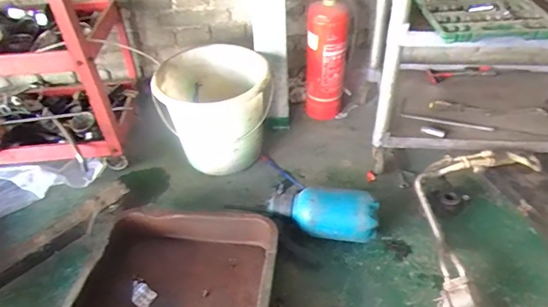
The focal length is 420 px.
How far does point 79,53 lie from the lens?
108.9cm

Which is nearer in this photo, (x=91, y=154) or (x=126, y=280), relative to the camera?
(x=126, y=280)

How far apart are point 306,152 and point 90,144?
0.668m

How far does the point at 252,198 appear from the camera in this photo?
3.939ft

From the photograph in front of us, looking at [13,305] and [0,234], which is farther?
[0,234]

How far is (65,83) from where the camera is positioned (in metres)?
1.457

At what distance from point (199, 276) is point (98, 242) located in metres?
0.271

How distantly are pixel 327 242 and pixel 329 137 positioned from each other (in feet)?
1.567

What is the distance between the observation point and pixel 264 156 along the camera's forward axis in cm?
133.5

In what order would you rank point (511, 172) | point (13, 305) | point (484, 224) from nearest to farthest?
point (13, 305)
point (484, 224)
point (511, 172)

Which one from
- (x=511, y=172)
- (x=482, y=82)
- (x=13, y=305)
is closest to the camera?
(x=13, y=305)

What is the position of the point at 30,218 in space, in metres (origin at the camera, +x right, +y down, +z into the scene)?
(-0.700, 0.186, 1.196)

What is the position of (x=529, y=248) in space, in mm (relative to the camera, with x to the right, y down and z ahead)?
(644, 240, 1051)

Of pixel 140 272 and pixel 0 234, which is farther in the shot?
pixel 0 234

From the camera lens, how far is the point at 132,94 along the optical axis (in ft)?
4.629

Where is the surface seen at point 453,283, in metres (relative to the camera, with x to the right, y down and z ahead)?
(0.395, 0.286, 0.917)

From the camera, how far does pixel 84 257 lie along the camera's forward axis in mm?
1075

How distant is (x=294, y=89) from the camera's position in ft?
5.170

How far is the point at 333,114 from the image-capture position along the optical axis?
1.512 m

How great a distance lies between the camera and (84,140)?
1269mm

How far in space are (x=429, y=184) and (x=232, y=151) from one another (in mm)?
562

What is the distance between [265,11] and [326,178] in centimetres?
53.5

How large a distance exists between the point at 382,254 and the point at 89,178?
864 mm
